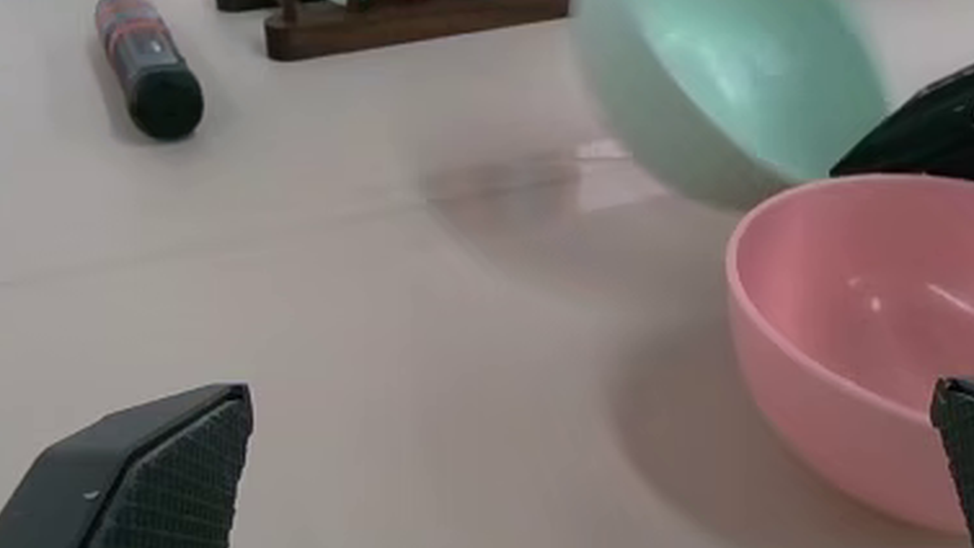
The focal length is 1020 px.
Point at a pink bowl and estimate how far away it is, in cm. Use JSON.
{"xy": [874, 285], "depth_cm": 33.2}
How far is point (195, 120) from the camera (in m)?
0.481
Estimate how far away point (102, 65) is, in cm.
57.5
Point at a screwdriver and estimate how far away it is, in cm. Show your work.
Pixel: (161, 89)
Edge pixels: (113, 70), (171, 41)
Apparent size = √((171 − 113)² + (70 − 41)²) = 65 px
True size ≈ 3.0 cm
Distance = focal length × true size ÷ apparent size = 1020 × 3.0 ÷ 65 = 47.1 cm
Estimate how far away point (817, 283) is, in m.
0.324
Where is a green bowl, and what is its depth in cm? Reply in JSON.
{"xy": [729, 71], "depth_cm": 42.0}
